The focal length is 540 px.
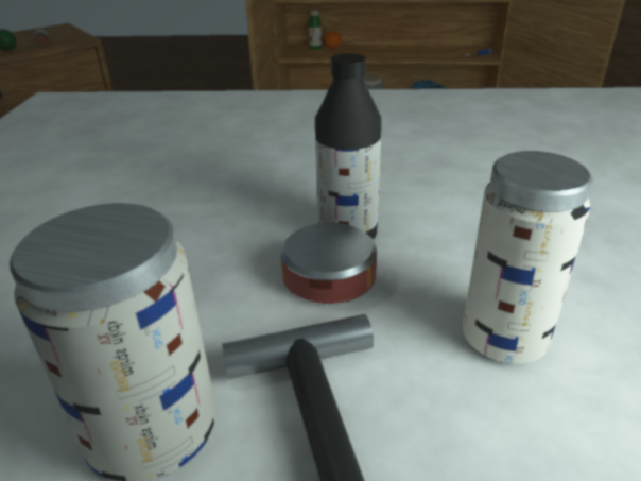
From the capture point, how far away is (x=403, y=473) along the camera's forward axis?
33.4 cm

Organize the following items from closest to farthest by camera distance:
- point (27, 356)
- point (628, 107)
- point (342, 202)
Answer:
point (27, 356) → point (342, 202) → point (628, 107)

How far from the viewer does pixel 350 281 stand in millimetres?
451

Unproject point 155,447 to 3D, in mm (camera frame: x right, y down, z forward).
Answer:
(-95, 120, 315)

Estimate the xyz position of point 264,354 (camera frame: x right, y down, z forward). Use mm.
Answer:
(-40, 81, 389)

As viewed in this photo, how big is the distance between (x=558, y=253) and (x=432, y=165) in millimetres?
352

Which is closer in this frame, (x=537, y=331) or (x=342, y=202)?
(x=537, y=331)

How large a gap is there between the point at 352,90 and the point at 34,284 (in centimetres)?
30.3

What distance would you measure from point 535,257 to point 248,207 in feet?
1.121

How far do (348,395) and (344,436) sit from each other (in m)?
0.056

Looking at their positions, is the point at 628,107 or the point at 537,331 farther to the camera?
the point at 628,107

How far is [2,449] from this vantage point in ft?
1.166

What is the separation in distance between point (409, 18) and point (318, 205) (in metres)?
1.629

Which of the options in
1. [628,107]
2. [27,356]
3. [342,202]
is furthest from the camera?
[628,107]

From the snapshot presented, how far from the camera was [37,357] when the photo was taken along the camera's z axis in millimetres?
423

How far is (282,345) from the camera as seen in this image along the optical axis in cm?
39.3

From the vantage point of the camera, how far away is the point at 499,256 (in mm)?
357

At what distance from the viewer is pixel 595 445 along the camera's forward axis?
1.137 ft

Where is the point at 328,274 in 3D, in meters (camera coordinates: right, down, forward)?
(0.007, 0.028, 0.445)

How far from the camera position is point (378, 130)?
0.482 metres

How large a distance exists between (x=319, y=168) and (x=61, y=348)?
0.295m

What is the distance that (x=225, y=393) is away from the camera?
1.276 feet
